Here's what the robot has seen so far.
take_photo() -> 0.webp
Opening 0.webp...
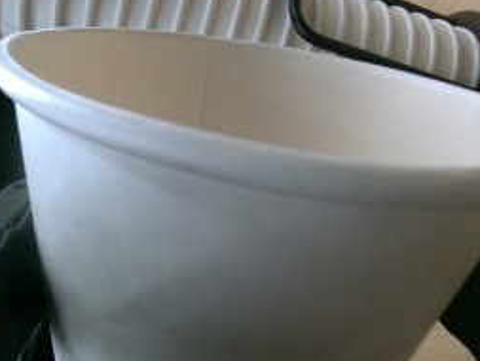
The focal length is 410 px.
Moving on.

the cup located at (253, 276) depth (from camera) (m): 0.048
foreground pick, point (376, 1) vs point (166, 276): point (166, 276)
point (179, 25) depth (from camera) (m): 0.202
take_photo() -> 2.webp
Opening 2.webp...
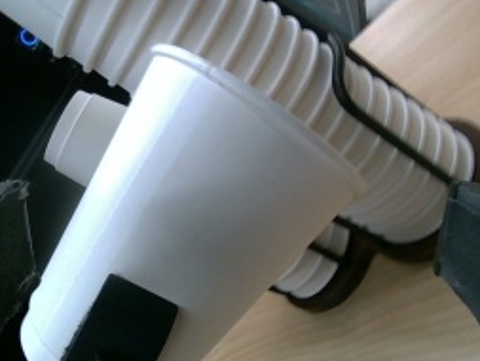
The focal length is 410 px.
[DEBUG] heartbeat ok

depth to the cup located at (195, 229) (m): 0.119
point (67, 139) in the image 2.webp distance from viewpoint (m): 0.274
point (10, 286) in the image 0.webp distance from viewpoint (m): 0.064
